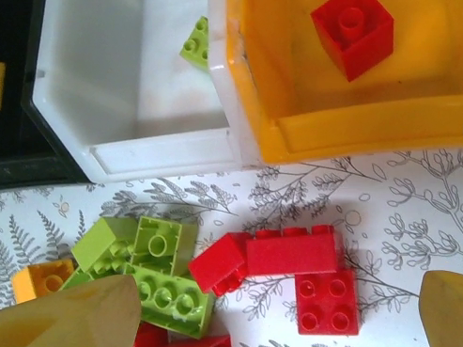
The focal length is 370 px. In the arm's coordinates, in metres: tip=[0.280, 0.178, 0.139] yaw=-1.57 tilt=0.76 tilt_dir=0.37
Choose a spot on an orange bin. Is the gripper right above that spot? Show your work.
Orange bin: at (376, 127)
Where the gripper would land: (345, 268)
Offset right in the picture ≈ 0.023 m
Offset up in the picture ≈ 0.067 m
Picture right, in the arm's axes = (cos(yaw), sin(yaw)) = (cos(-1.57), sin(-1.57)) = (0.001, -1.000)
Picture up, in the arm's axes = (-sin(yaw), cos(yaw)) = (1.000, 0.001)
Move = offset right × picture right + offset up × picture up = 0.023 × (0.001, -1.000) + 0.067 × (1.000, 0.001) = (0.067, -0.023) m
Goal = tip + move = (0.280, 0.178) + (0.067, -0.023) = (0.347, 0.155) m
Distance to move = √(0.067² + (-0.023)²) = 0.071 m
Lined up (within 0.02 m)? 0.071 ≥ 0.02, so no
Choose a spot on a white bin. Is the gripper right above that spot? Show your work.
White bin: at (122, 85)
Where the gripper would land: (345, 268)
Offset right in the picture ≈ -0.152 m
Offset up in the picture ≈ 0.126 m
Picture right, in the arm's axes = (cos(yaw), sin(yaw)) = (cos(-1.57), sin(-1.57)) = (0.001, -1.000)
Picture up, in the arm's axes = (-sin(yaw), cos(yaw)) = (1.000, 0.001)
Move = offset right × picture right + offset up × picture up = -0.152 × (0.001, -1.000) + 0.126 × (1.000, 0.001) = (0.126, 0.152) m
Goal = tip + move = (0.280, 0.178) + (0.126, 0.152) = (0.406, 0.330) m
Distance to move = √(0.126² + 0.152²) = 0.197 m
Lined up (within 0.02 m)? 0.197 ≥ 0.02, so no
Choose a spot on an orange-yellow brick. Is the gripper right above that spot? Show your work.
Orange-yellow brick: at (42, 280)
Where the gripper would land: (345, 268)
Offset right in the picture ≈ -0.202 m
Offset up in the picture ≈ -0.009 m
Picture right, in the arm's axes = (cos(yaw), sin(yaw)) = (cos(-1.57), sin(-1.57)) = (0.001, -1.000)
Picture up, in the arm's axes = (-sin(yaw), cos(yaw)) = (1.000, 0.001)
Move = offset right × picture right + offset up × picture up = -0.202 × (0.001, -1.000) + (-0.009) × (1.000, 0.001) = (-0.009, 0.202) m
Goal = tip + move = (0.280, 0.178) + (-0.009, 0.202) = (0.271, 0.380) m
Distance to move = √((-0.009)² + 0.202²) = 0.202 m
Lined up (within 0.02 m)? 0.202 ≥ 0.02, so no
